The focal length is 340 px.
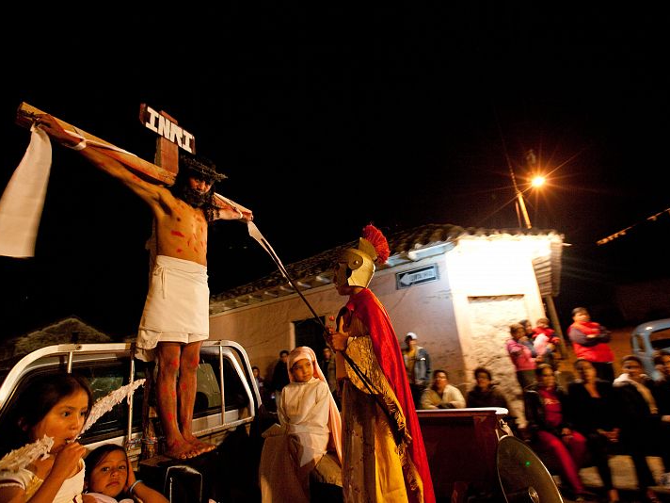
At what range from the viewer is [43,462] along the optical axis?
5.65 ft

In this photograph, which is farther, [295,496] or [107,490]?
[295,496]

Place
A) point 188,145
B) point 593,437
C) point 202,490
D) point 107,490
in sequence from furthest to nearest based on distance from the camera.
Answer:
point 593,437
point 188,145
point 202,490
point 107,490

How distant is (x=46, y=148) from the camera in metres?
2.22

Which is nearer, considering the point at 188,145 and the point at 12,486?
the point at 12,486

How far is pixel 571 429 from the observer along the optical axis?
4885 mm

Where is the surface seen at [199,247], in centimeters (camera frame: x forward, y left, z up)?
(302, 118, 3)

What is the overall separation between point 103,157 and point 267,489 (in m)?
3.10

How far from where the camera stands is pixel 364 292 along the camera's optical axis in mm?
2925

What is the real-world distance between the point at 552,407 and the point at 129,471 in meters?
5.53

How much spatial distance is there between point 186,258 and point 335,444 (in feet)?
7.55

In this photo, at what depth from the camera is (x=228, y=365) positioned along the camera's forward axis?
387 centimetres

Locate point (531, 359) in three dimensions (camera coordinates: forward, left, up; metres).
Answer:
(6.70, -3.83, -2.11)

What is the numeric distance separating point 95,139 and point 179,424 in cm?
222

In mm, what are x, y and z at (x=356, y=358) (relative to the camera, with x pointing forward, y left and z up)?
(2604, -161, -812)

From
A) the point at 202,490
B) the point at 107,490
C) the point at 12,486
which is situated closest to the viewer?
the point at 12,486

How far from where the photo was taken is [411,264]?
856 centimetres

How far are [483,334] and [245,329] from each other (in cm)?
809

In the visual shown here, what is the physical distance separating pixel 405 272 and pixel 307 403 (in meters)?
5.61

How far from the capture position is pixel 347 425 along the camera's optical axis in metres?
2.70

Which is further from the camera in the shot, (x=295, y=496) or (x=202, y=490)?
(x=295, y=496)

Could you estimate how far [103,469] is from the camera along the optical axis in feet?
6.86

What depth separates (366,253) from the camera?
322 cm
